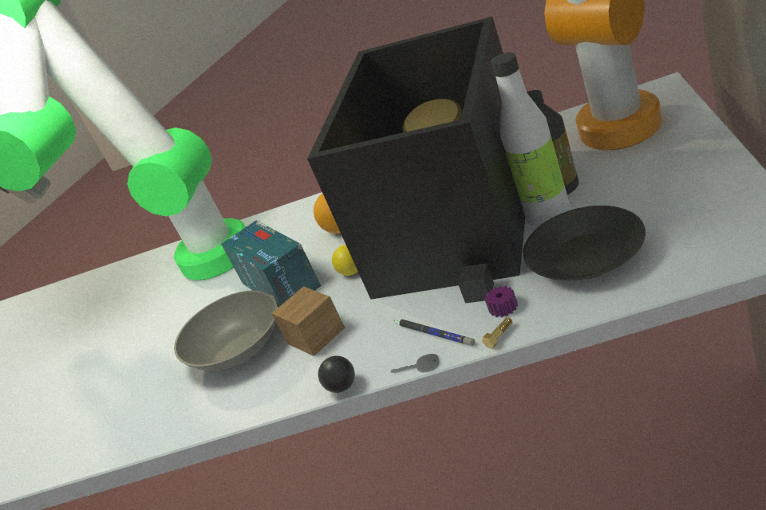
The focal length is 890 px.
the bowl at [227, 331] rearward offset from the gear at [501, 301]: 174mm
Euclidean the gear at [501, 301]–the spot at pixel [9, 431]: 693mm
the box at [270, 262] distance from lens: 1174mm
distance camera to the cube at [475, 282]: 1061mm
